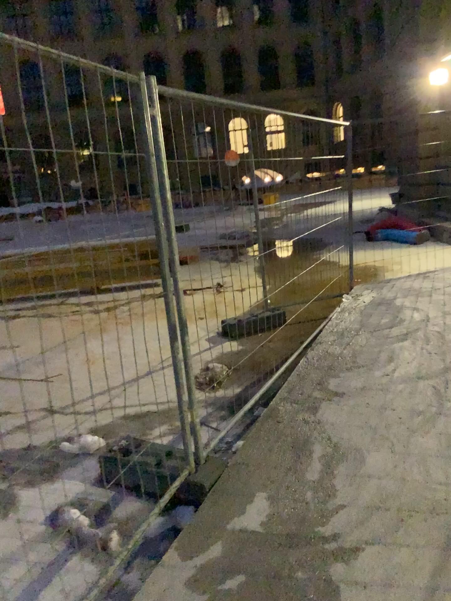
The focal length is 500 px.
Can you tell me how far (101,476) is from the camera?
2625mm

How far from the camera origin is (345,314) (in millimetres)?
4574

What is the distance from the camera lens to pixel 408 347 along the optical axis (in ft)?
12.0

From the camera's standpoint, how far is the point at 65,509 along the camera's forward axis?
230 centimetres

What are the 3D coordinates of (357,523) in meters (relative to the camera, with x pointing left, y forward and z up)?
(-0.54, 2.04, -0.94)

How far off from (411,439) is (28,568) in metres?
1.87

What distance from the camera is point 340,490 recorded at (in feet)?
7.37

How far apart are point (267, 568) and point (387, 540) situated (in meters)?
0.48

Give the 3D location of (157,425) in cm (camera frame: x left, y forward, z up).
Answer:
(44, 326, -85)

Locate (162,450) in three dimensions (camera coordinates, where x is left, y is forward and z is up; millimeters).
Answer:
(333, 2664, -837)

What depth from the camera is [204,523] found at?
2158mm

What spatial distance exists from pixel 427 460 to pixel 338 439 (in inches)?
17.9

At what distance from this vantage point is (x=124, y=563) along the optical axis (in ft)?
6.52

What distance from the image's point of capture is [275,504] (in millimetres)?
2205

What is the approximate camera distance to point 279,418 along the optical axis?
116 inches

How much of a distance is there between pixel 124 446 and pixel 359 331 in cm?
222
